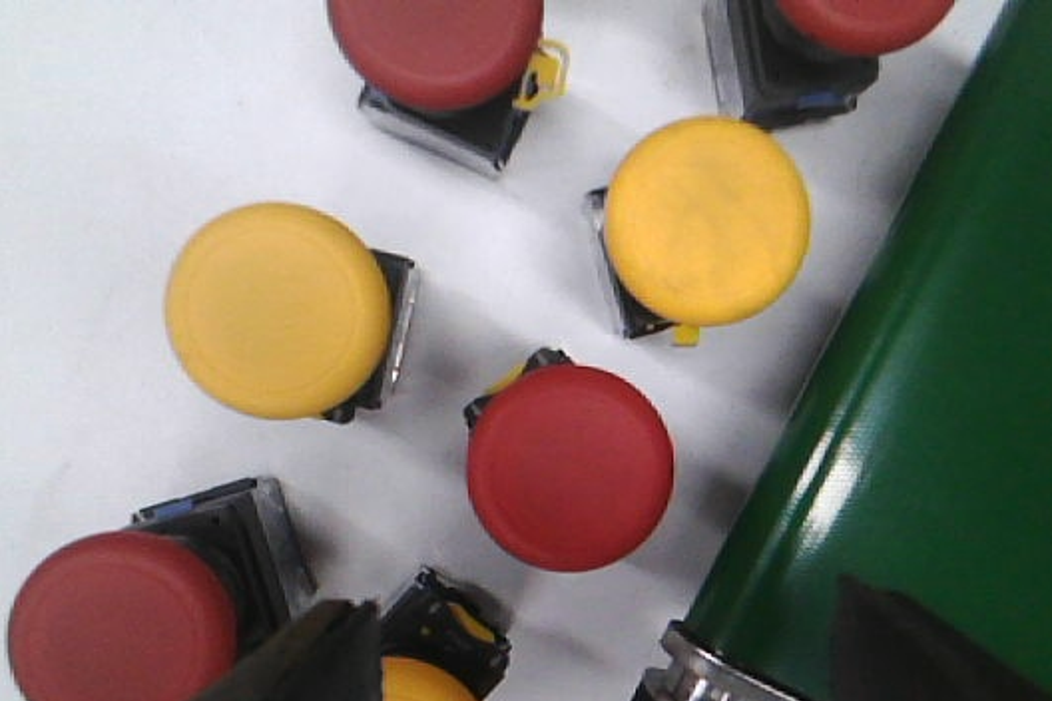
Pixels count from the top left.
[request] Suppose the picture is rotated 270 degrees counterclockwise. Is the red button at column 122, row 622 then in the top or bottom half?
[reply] top
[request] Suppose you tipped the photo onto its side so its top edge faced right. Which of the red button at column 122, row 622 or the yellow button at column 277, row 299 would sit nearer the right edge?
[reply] the yellow button
